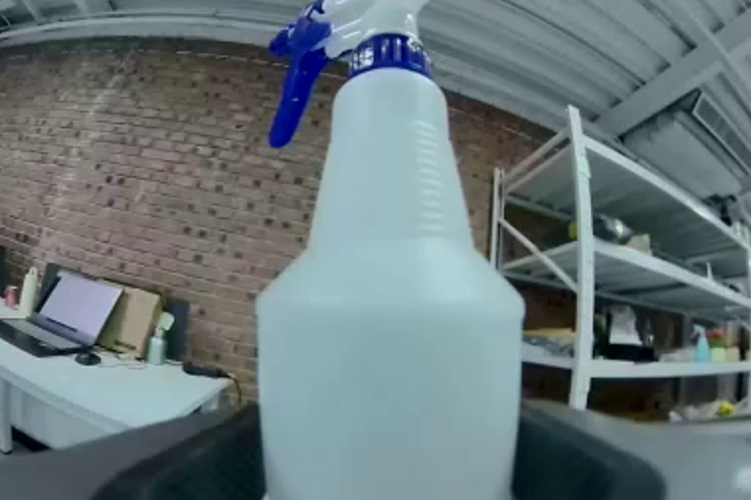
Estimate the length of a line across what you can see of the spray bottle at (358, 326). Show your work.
Actual size ≈ 6.1 cm
Endpoints: (259, 326), (520, 326)
Size in the image = 520 - 259 = 261 px
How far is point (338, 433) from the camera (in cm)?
5.4
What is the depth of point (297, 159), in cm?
141.3
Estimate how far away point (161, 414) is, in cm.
56.3
